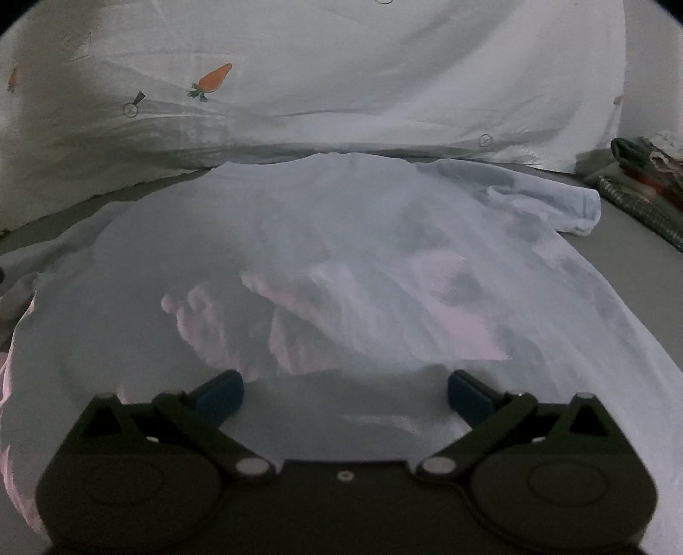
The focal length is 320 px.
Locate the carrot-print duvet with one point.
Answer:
(320,64)

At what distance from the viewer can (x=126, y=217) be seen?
30.8 cm

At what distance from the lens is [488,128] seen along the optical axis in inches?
18.31

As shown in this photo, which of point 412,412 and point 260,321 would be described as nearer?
point 412,412

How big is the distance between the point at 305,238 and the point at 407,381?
6.04 inches

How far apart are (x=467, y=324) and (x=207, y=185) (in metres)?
0.347

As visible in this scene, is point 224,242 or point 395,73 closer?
point 224,242

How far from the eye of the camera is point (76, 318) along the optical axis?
180 millimetres

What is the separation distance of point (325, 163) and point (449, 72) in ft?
0.820

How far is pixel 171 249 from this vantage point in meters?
0.253

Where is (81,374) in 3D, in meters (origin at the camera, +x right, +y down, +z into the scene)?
(-0.166, 0.050, 0.141)

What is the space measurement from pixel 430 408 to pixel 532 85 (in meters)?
0.593

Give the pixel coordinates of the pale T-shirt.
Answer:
[341,238]

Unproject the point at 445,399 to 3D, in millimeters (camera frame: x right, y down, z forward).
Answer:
(47, 51, 143)

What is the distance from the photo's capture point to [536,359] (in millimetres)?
161

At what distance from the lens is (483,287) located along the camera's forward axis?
21.5cm

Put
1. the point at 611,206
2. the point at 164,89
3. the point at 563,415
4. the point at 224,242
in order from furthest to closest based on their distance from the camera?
the point at 611,206
the point at 164,89
the point at 224,242
the point at 563,415

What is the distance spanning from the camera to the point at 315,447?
123 mm

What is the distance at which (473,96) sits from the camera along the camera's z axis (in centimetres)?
41.9
